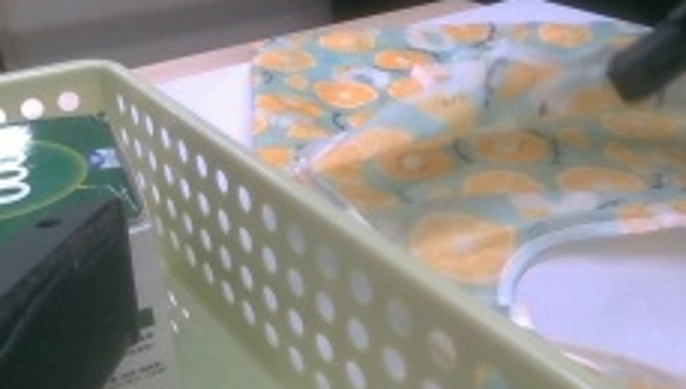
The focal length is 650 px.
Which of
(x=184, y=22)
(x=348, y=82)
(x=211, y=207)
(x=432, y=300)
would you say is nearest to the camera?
(x=432, y=300)

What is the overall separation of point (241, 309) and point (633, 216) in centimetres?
20.7

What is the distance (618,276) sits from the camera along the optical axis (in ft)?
0.946

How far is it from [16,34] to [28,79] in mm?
1320

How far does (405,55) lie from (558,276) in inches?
11.32

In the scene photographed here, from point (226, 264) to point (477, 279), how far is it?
11.4 cm

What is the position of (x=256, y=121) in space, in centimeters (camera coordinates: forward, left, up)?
(43.2, 5.7, 4.9)

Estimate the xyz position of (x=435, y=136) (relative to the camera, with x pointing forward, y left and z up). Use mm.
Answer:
(386, -56, 35)

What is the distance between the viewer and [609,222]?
324 millimetres

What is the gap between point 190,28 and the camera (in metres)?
1.661

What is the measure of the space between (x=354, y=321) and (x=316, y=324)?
21mm

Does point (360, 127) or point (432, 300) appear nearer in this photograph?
point (432, 300)

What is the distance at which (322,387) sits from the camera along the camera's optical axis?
0.205 m

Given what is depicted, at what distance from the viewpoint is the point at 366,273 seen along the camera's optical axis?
17.1cm

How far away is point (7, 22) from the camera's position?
1.408m

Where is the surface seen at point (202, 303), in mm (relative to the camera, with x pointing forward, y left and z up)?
(267, 56, -44)

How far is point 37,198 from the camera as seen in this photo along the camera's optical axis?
0.637 feet

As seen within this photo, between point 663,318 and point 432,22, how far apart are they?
0.424 metres

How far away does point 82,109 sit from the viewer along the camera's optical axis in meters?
0.290

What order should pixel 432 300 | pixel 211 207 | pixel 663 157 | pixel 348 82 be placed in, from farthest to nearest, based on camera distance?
pixel 348 82
pixel 663 157
pixel 211 207
pixel 432 300

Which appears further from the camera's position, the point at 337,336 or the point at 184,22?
the point at 184,22

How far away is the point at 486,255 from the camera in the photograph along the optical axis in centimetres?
30.1
